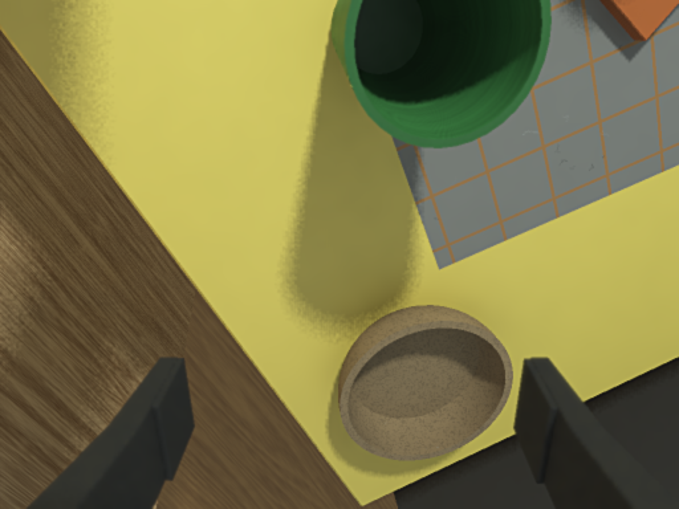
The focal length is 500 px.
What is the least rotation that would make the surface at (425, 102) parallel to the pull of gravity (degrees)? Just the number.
6
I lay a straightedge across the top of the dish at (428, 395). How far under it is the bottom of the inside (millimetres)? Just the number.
26
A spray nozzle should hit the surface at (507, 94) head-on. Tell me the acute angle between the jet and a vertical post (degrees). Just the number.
83
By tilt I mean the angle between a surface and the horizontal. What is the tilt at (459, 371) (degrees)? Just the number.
0
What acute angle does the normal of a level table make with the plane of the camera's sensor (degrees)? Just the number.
62
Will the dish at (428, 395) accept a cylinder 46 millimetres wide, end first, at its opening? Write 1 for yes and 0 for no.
1
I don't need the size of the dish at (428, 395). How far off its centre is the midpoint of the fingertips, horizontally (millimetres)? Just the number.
153
